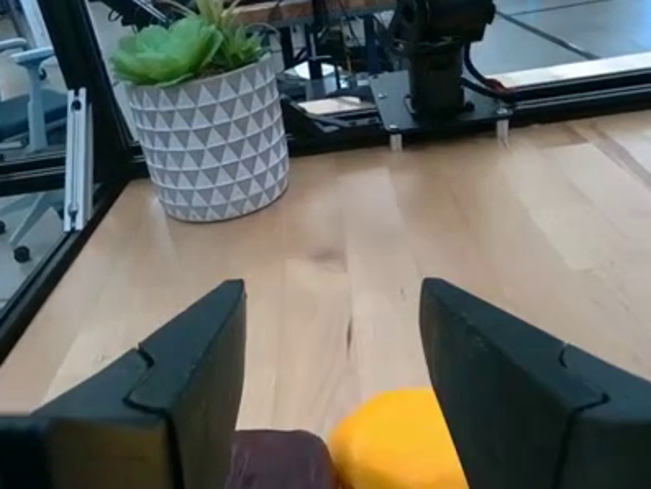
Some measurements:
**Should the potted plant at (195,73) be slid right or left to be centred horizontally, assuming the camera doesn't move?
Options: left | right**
right

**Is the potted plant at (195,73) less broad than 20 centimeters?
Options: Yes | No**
Yes

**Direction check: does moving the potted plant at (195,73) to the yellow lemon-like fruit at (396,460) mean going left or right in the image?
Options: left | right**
right

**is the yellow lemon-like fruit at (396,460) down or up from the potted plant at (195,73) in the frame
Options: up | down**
down

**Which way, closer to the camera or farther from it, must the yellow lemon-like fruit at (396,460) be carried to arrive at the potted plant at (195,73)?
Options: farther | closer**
farther

